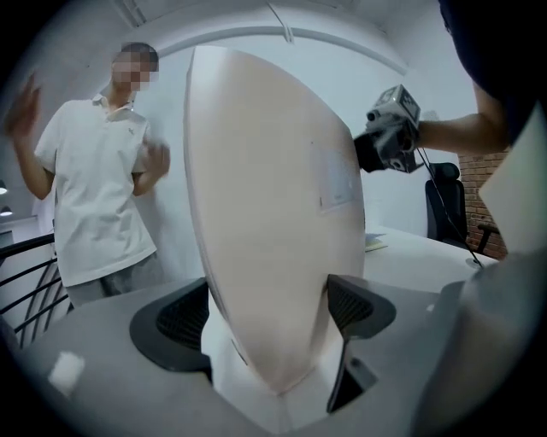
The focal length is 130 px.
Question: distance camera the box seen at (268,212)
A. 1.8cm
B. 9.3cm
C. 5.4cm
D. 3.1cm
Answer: B

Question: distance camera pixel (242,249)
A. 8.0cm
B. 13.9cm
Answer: A

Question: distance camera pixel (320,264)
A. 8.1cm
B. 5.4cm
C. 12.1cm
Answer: C

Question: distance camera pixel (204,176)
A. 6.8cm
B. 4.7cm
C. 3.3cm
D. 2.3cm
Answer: A

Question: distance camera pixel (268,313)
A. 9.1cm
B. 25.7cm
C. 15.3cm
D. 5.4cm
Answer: A

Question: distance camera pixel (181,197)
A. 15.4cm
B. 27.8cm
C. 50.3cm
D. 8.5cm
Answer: C

